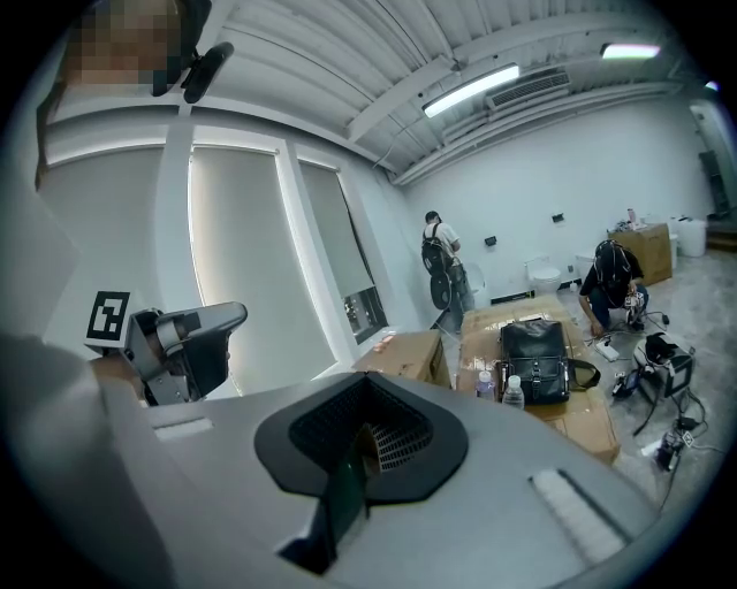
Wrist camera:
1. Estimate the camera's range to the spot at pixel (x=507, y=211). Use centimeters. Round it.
201 centimeters
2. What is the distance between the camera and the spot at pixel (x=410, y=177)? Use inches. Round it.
98 inches
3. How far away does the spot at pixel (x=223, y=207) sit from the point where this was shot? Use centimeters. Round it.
95 centimeters
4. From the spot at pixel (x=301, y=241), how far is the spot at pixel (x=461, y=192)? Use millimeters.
2496 millimeters
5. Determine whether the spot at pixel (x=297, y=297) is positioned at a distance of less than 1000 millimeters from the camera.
no
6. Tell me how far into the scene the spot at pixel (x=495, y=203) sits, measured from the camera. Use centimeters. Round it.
208 centimeters
